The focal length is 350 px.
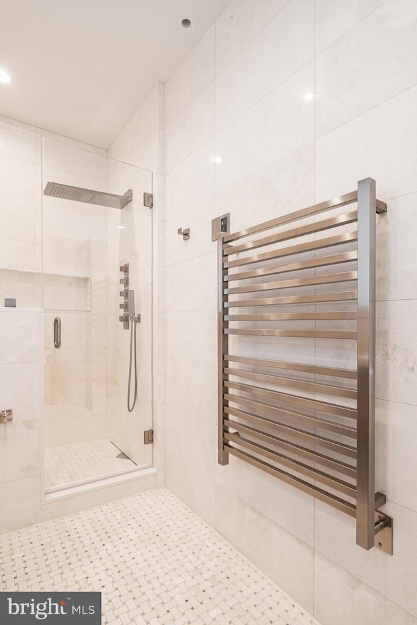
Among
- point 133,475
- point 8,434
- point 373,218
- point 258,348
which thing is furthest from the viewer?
point 133,475

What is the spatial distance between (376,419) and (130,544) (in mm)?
1204

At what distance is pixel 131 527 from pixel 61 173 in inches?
71.1

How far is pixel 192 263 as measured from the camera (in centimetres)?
181

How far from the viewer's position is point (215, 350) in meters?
1.62

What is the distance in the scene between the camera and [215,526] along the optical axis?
160 cm

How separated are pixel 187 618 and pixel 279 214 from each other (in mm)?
1405

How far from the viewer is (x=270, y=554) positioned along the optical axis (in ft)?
4.23

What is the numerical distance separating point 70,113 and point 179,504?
2.58 m

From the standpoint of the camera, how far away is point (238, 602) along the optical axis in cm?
120

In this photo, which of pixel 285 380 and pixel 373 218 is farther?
pixel 285 380

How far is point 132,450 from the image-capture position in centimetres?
205

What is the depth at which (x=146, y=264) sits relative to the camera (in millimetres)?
2090

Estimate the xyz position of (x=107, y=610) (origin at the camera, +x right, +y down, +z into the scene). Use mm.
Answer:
(-338, 992, 1163)

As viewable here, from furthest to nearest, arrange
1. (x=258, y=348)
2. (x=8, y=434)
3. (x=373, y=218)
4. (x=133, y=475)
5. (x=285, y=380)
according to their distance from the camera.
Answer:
(x=133, y=475)
(x=8, y=434)
(x=258, y=348)
(x=285, y=380)
(x=373, y=218)

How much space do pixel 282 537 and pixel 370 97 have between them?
1.45 m

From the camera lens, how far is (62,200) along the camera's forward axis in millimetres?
1846

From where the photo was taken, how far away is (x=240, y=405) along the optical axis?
4.67 ft

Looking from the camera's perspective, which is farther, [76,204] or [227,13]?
[76,204]

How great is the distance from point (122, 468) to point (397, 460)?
154cm

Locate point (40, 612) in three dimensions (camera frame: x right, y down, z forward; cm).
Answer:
(-56, 100, 116)

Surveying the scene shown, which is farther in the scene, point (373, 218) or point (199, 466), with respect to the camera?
point (199, 466)

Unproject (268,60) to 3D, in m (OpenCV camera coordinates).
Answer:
(0.23, -0.97, 1.34)
